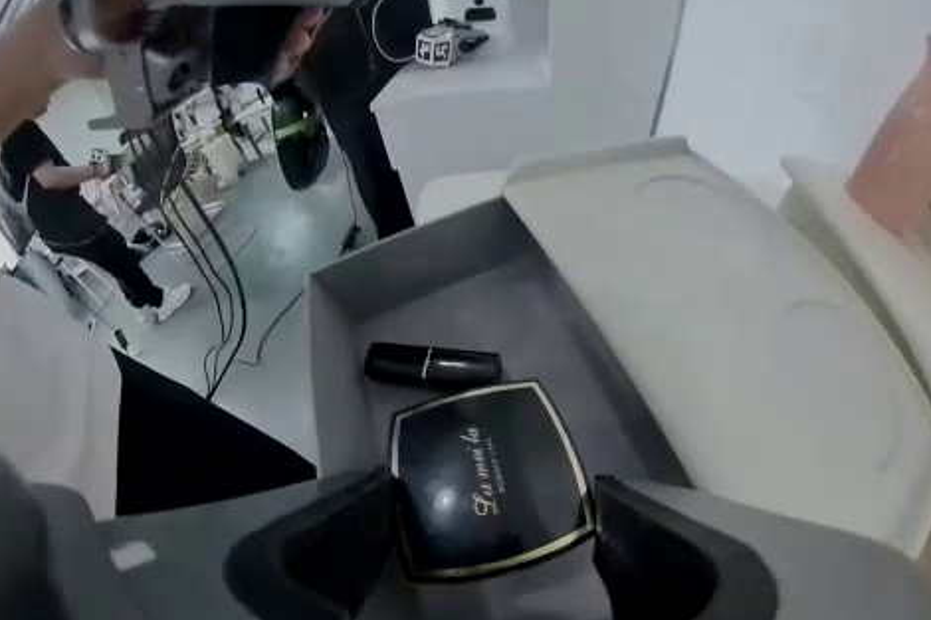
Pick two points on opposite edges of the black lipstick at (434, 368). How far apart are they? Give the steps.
Physical span ≈ 7.5 cm
Opposite edges: (365, 362), (502, 375)
Apparent span = √((502 - 365)² + (375 - 362)²) = 138 px
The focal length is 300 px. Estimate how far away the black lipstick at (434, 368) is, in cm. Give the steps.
Depth = focal length · physical span / apparent span = 300 · 7.5 / 138 = 16.3 cm
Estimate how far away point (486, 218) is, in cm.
16.4
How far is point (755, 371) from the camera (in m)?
0.089
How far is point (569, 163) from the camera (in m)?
0.154
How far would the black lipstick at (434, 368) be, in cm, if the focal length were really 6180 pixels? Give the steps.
Depth = focal length · physical span / apparent span = 6180 · 7.5 / 138 = 335.9 cm
